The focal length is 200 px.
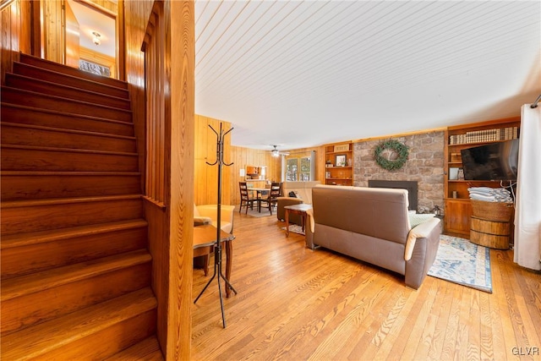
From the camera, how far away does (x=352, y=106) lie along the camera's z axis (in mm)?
3414

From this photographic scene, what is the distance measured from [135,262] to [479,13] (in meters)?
3.04

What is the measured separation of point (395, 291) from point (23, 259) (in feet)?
9.81

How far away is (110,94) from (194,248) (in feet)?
7.79

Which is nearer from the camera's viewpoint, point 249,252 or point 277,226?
point 249,252

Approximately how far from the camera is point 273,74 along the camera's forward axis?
2455mm

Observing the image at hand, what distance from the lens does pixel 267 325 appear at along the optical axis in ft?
5.25

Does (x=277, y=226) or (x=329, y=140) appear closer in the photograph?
(x=277, y=226)

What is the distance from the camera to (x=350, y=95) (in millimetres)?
2959

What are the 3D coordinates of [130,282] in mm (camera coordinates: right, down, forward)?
(-941, 688, 1321)

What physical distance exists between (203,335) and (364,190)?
2.24 metres

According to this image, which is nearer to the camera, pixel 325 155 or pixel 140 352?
pixel 140 352

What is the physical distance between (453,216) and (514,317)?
351cm

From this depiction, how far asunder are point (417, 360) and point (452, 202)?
4.62 metres

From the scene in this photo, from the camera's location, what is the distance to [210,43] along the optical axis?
75.6 inches

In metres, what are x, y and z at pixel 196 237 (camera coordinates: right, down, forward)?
(-0.70, 0.54, 1.86)

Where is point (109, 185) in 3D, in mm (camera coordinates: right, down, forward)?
(-1406, 44, 1714)

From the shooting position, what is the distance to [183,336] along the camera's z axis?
3.69ft

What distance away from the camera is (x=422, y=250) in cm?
212

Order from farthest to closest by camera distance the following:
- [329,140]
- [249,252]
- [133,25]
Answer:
[329,140] → [249,252] → [133,25]

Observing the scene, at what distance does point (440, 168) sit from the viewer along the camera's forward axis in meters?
4.74

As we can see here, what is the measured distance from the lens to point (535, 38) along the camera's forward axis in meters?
1.70

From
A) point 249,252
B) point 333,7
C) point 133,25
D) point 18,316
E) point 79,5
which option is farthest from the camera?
point 79,5
